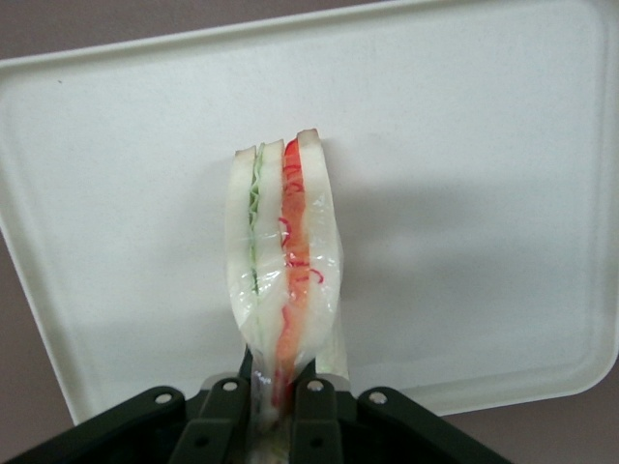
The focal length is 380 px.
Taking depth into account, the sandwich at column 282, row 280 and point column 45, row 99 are 18.5 cm apart.
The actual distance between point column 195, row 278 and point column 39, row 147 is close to 12.0 cm.
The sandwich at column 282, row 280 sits 14.3 cm from the camera.
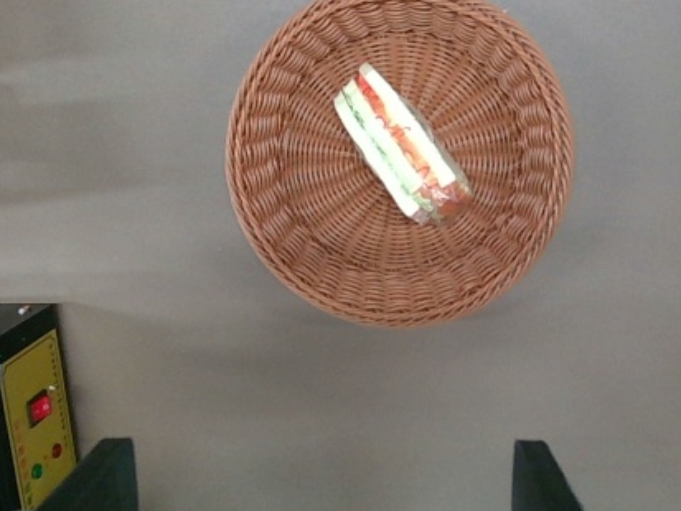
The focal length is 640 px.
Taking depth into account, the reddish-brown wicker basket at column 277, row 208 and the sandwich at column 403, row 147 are 15.1 cm apart.
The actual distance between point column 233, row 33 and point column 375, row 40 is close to 13.0 cm.
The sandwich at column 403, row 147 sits 48.8 cm from the camera.
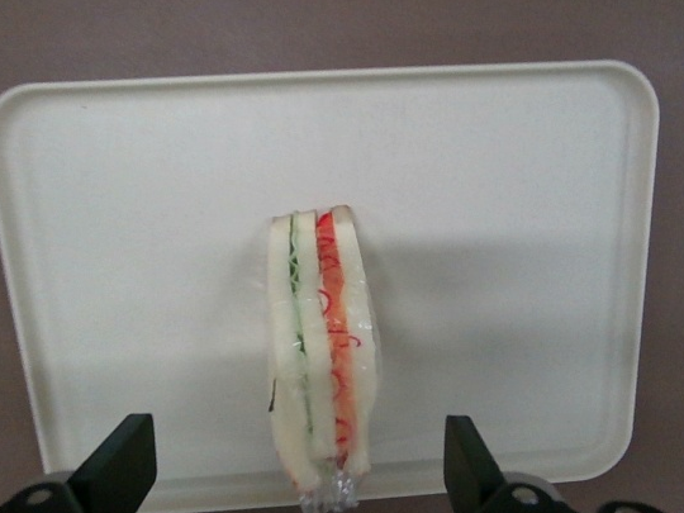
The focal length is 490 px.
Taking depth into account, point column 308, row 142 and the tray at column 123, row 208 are 11.2 cm apart.
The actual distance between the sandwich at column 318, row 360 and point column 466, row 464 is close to 11.6 cm.
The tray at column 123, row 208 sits 28.0 cm from the camera.
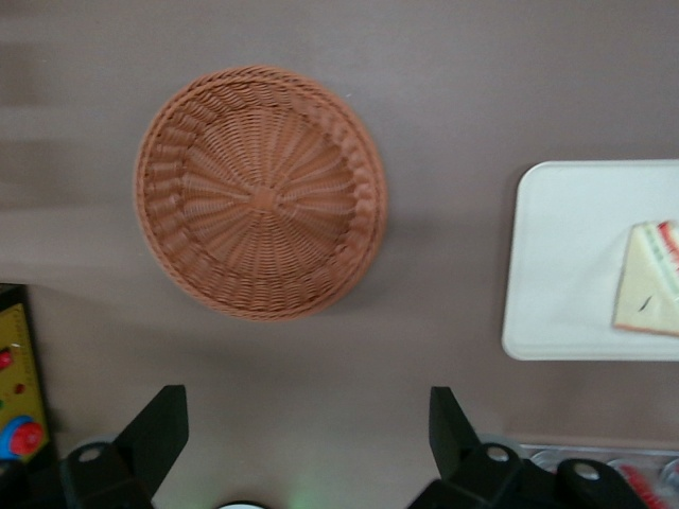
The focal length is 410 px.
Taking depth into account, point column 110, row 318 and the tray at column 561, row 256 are 62.2 cm apart.
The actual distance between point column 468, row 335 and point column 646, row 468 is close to 35.1 cm.
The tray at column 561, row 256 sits 52.9 cm from the camera.
